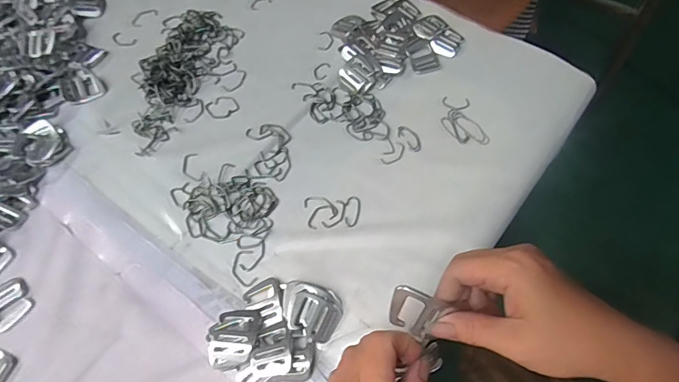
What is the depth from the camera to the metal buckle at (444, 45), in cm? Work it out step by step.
Edge pixels: (455, 31), (437, 54)
True span across the line of sight ~ 3.8 cm
Apparent span = sqrt((455 - 437)**2 + (54 - 31)**2) = 29 px
Focal length ~ 430 px
Distance = focal length * true span / apparent span = 430 * 3.8 / 29 = 56.3 cm
